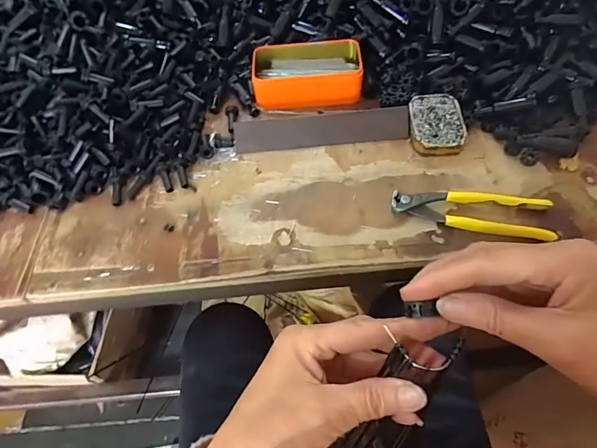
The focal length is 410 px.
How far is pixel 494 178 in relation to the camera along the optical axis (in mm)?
468

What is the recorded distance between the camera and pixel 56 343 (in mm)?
872

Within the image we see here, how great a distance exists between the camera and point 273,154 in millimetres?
512

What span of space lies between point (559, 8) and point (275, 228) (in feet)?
1.72

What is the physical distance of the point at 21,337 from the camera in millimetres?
866

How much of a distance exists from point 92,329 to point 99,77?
2.121 ft

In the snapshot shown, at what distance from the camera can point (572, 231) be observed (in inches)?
16.61

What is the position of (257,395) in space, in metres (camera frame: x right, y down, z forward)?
(-0.024, 0.099, 0.236)

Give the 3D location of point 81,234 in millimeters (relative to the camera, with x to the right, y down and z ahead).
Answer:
(-250, 12, 470)

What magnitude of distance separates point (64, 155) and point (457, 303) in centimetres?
47.3

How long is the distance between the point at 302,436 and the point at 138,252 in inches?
12.11

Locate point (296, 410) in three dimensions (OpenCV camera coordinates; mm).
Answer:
(-1, 101, 221)

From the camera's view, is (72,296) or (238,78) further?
(238,78)

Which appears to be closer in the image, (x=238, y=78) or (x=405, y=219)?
(x=405, y=219)

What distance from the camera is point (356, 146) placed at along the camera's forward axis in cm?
51.3

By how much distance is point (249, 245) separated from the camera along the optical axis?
44.5 cm

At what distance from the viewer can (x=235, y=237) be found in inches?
17.83

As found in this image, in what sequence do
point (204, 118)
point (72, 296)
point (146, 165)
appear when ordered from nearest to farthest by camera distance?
1. point (72, 296)
2. point (146, 165)
3. point (204, 118)

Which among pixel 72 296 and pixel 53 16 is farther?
pixel 53 16

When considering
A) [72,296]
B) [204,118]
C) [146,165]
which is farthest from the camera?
[204,118]

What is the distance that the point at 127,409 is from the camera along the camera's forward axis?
1.05m

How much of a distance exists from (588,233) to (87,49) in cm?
62.4

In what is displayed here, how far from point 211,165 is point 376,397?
0.36 metres
